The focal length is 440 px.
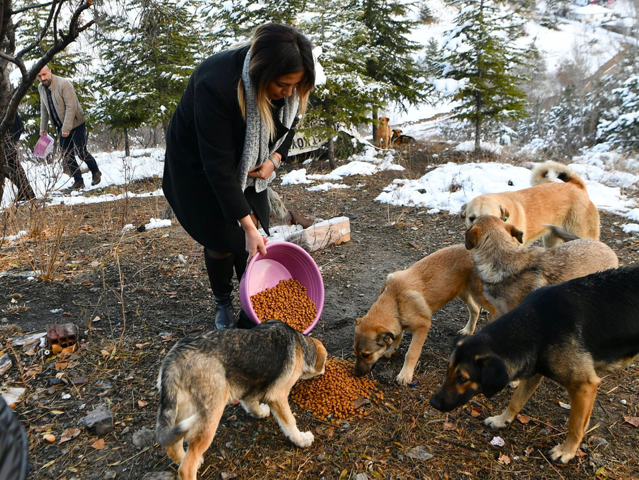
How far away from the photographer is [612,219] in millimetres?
7695

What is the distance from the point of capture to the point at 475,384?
106 inches

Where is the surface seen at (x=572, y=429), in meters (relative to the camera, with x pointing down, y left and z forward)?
(1.19, -1.58, 2.77)

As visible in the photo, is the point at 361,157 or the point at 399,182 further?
the point at 361,157

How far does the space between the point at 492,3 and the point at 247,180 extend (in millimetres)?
12913

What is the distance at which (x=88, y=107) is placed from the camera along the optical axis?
14798 millimetres

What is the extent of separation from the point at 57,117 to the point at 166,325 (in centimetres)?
797

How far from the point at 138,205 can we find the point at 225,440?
24.3 ft

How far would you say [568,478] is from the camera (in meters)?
2.67

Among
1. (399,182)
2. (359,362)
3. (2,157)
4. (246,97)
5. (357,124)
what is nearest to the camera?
(246,97)

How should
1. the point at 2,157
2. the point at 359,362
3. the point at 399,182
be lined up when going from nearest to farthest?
1. the point at 359,362
2. the point at 2,157
3. the point at 399,182

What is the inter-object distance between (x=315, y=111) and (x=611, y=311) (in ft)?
33.5

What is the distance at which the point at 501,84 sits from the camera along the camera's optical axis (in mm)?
12482

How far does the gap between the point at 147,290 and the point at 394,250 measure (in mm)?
3472

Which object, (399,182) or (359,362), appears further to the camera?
(399,182)

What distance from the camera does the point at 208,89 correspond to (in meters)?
2.84

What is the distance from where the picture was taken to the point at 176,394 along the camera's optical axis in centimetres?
238

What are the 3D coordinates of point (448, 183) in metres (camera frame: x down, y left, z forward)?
(-1.26, -2.89, 9.85)

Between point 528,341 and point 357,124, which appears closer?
point 528,341

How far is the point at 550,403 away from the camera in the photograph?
332cm

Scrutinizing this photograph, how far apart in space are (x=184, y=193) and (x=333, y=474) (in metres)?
2.24

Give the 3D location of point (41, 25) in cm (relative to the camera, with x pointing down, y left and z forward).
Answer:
(-684, 886, 1376)

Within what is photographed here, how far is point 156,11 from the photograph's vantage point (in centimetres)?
590
